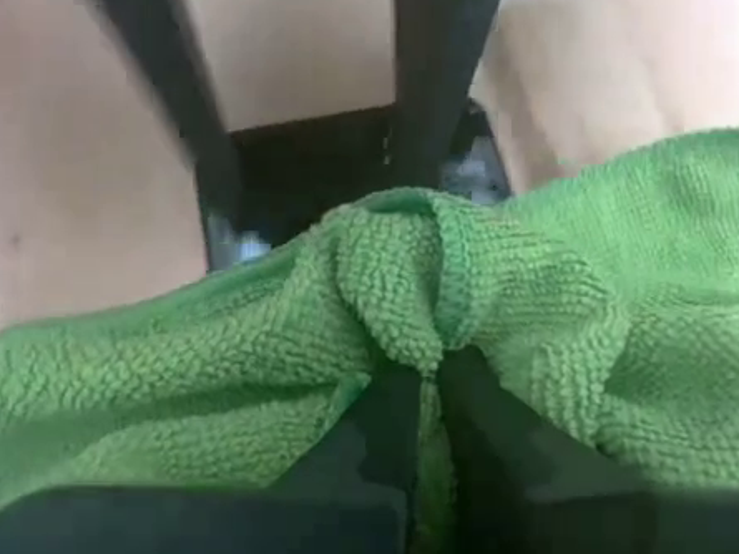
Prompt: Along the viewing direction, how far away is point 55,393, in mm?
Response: About 116 mm

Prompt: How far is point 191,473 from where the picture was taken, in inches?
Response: About 4.3 in

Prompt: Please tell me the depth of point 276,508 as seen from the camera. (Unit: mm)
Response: About 34 mm

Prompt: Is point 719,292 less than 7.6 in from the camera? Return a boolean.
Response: True

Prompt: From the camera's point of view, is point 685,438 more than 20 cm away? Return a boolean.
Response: False

